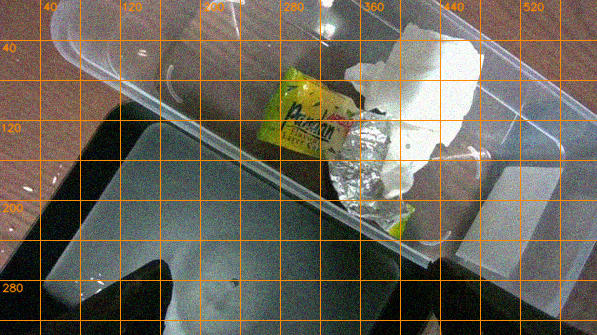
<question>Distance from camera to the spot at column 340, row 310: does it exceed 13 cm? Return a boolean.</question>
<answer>true</answer>
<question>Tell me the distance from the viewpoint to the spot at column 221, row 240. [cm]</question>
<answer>24.2 cm</answer>
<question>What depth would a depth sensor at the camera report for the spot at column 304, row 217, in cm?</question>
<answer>25.2 cm</answer>
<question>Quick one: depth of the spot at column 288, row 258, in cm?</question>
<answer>25.0 cm</answer>
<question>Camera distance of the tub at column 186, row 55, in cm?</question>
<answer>24.1 cm</answer>
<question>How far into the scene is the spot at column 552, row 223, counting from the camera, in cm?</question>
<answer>20.3 cm</answer>
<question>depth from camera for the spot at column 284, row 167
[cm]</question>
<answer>25.1 cm</answer>
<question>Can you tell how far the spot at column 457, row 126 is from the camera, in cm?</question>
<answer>24.1 cm</answer>
